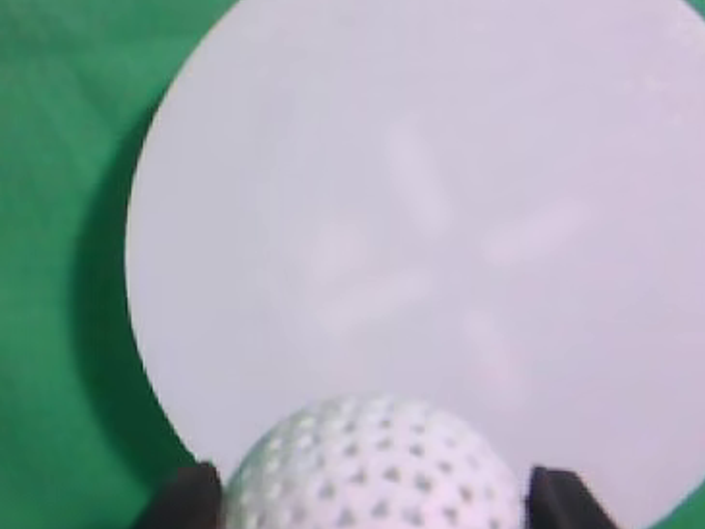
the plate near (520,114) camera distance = 0.173 m.
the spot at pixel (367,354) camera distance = 0.180 m.
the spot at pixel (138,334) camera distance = 0.182 m.
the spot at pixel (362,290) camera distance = 0.180 m.
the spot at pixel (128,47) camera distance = 0.194 m.
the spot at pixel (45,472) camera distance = 0.205 m.
